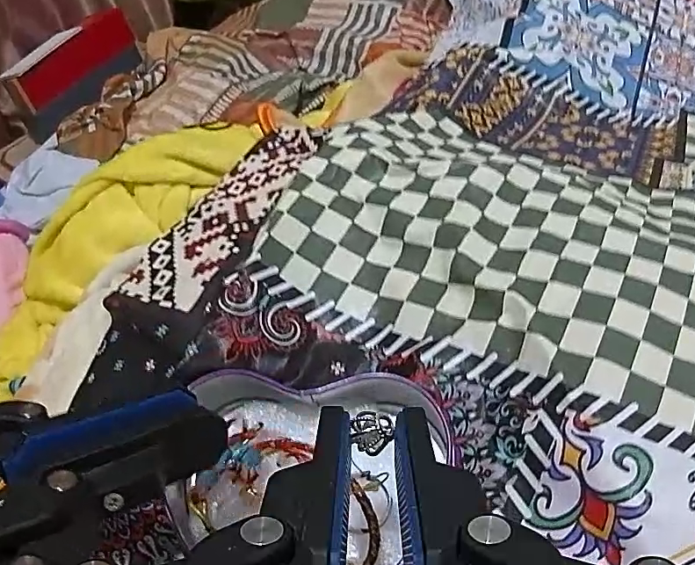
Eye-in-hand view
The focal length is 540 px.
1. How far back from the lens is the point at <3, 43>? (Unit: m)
It's 1.269 m away.
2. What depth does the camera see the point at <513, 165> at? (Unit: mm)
It's 268 mm away.
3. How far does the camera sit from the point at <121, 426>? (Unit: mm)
Roughly 125 mm from the viewpoint.
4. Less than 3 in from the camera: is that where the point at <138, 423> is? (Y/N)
N
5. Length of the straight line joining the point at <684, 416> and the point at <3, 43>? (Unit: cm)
Just about 177.0 cm.
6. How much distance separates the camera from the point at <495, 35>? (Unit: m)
That's 0.441 m.
